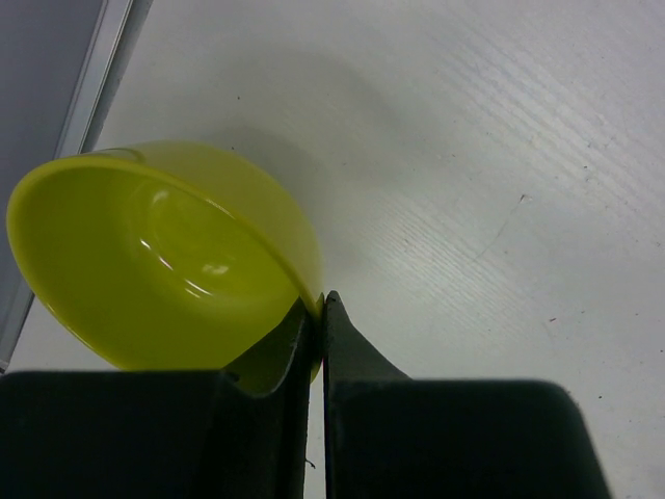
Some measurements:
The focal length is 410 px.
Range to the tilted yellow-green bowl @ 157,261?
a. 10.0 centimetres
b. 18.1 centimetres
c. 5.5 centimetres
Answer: b
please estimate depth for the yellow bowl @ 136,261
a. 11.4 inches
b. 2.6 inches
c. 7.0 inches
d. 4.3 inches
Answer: c
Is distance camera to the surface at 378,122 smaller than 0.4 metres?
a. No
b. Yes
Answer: b
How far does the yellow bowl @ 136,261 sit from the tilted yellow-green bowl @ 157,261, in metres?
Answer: 0.009 metres
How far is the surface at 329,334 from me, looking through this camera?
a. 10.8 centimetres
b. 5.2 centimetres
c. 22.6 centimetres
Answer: a
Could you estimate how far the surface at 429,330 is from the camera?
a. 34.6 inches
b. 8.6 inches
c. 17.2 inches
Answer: b
